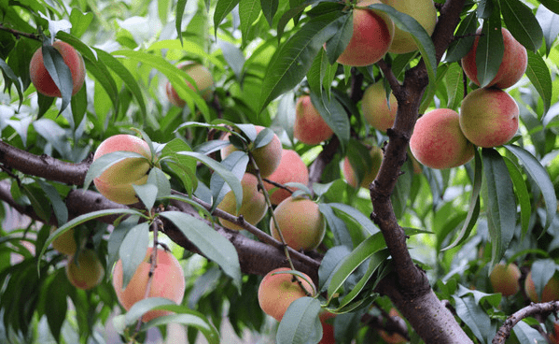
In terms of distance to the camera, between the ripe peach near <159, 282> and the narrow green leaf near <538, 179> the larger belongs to the narrow green leaf.
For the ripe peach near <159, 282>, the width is 0.07 m.
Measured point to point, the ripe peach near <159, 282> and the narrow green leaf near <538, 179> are 0.43 m apart.
